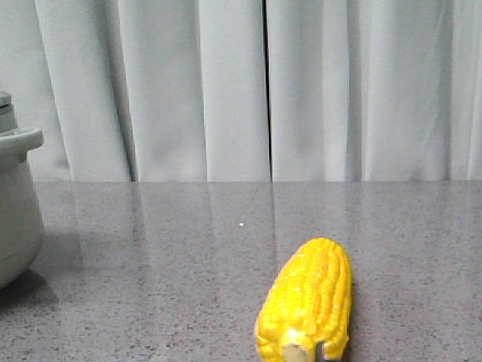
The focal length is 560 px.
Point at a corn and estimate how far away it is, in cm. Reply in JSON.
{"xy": [305, 312], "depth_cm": 29.3}
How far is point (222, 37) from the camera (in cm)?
71.3
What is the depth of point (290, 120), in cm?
75.2
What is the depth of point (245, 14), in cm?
70.2
